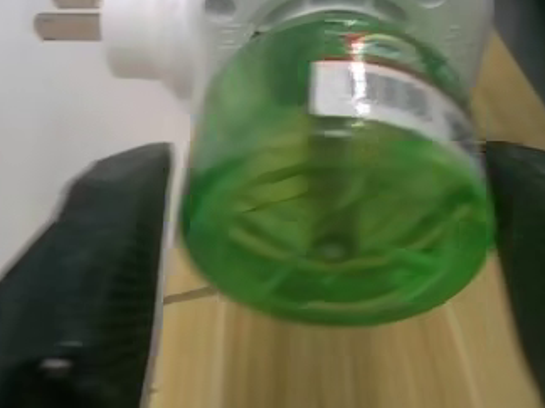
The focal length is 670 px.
<question>Which horizontal direction does the metal prong take toward the green bottle in this image, right or left?</question>
<answer>right</answer>
<question>The metal prong is where the green bottle needs to go. Does it have to move closer to the camera or farther from the camera?</question>
<answer>farther</answer>
<question>Hey, can you tell me if the green bottle is wider than 0.05 m?</question>
<answer>No</answer>
